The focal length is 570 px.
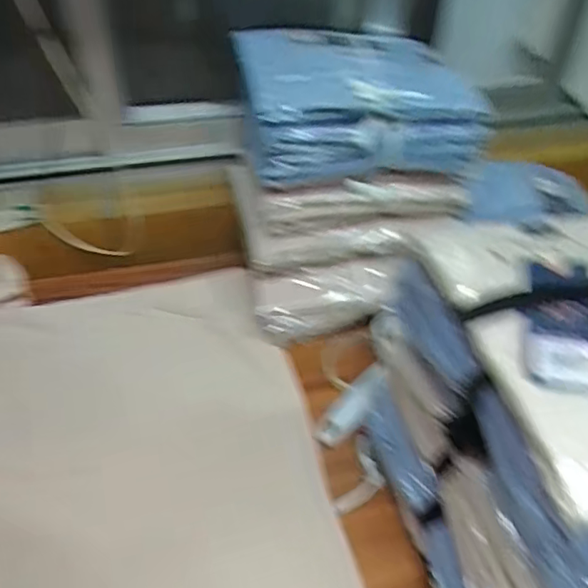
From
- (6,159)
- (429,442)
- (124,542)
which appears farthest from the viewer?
(6,159)

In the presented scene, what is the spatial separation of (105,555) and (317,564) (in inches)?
7.52

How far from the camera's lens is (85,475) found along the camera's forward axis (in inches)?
22.32

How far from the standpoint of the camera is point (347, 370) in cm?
65.4

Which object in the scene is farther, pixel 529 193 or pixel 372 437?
pixel 529 193

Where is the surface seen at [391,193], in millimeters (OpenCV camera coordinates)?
(115, -119, 673)

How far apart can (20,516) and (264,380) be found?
0.900 ft

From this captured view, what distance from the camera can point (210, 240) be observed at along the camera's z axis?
796 mm

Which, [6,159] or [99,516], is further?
[6,159]

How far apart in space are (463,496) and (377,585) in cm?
14.7

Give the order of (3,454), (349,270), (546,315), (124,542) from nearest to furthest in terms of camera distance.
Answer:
(546,315), (124,542), (3,454), (349,270)

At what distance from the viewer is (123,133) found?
0.773m

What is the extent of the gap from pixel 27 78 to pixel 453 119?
52.5 cm

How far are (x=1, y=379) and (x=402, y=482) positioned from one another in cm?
46.2

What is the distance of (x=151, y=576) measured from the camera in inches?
19.88

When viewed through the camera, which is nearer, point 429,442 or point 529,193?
point 429,442

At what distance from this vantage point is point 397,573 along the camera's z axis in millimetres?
501

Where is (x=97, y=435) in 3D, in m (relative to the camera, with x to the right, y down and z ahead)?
(-0.208, 0.150, 0.600)

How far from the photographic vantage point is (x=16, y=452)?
0.583 metres

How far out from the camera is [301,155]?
623 millimetres

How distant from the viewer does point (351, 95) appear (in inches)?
24.78

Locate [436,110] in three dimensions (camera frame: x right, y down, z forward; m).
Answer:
(0.158, -0.204, 0.630)

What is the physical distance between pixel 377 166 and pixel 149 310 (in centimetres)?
33.7
